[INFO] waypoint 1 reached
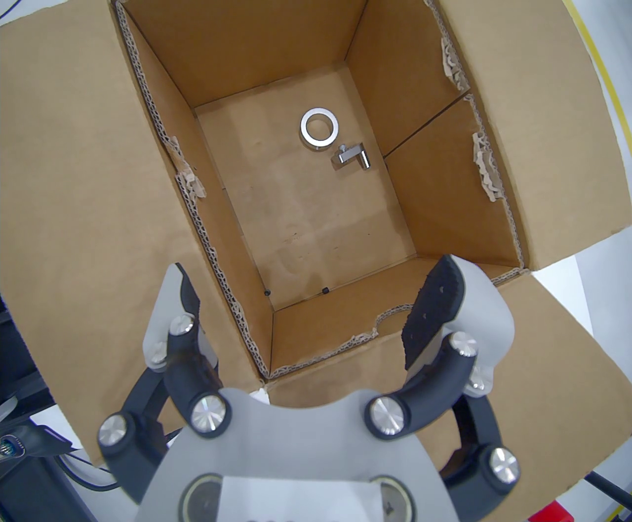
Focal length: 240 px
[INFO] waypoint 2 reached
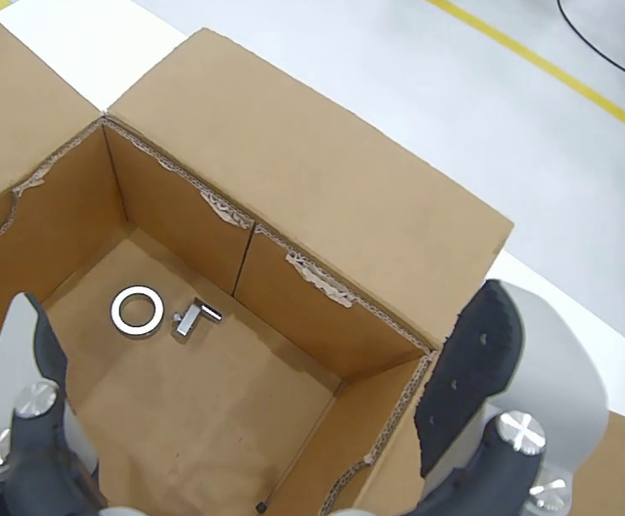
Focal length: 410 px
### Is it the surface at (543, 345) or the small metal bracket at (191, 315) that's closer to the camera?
surface at (543, 345)

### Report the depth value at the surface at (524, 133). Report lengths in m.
1.674

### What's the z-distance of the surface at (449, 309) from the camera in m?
0.289

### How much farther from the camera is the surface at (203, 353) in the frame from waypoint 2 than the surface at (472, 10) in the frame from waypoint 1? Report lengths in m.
0.227

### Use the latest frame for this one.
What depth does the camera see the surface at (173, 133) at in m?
0.297

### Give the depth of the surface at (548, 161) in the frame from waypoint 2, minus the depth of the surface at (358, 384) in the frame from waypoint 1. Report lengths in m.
1.467

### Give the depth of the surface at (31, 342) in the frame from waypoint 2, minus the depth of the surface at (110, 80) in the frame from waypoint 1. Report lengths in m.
-0.057

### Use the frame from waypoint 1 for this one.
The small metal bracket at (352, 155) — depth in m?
0.296

